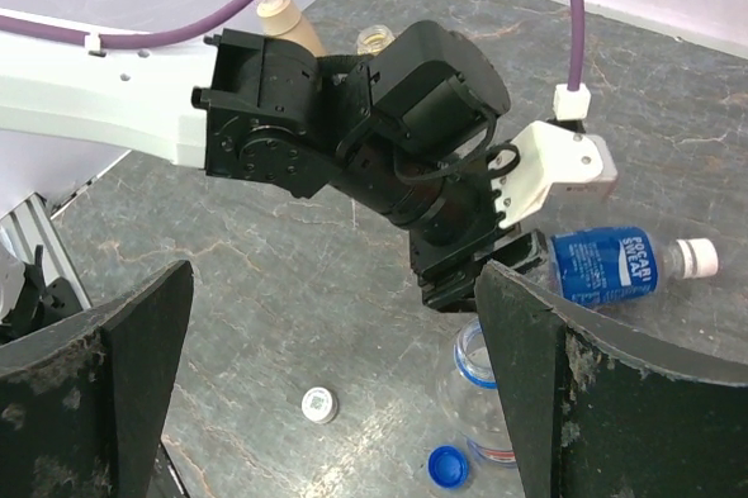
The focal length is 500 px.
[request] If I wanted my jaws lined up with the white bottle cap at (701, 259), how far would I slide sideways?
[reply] Maybe 28.0 cm right.
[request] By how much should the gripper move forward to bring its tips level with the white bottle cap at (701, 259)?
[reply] Around 12.7 cm forward.
